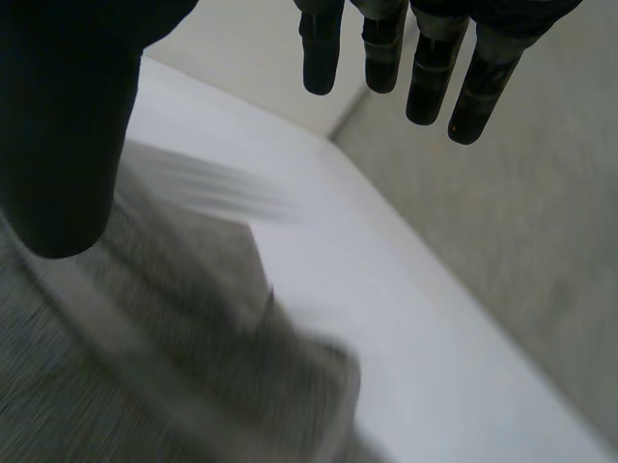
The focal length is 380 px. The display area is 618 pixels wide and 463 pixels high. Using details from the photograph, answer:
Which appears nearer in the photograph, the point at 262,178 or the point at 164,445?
the point at 164,445

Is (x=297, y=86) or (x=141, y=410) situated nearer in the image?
(x=141, y=410)

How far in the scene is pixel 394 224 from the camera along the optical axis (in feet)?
2.498

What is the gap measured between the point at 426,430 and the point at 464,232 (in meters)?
0.445

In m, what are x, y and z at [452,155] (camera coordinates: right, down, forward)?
(0.285, -0.141, 0.737)

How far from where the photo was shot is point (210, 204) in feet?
1.239

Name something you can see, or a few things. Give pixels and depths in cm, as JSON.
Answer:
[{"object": "towel", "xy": [175, 329], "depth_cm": 24.3}]

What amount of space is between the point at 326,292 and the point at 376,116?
0.616m

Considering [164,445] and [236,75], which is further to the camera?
[236,75]

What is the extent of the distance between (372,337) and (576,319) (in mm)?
370

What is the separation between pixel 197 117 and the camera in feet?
1.711

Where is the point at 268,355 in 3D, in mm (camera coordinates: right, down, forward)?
(-27, 92, 276)

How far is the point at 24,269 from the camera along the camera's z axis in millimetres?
210

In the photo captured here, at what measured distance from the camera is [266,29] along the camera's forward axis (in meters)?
0.675

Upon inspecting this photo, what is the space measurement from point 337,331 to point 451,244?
433mm

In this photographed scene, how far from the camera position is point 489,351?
569 mm

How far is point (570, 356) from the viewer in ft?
1.795

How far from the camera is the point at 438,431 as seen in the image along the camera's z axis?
33.4 cm
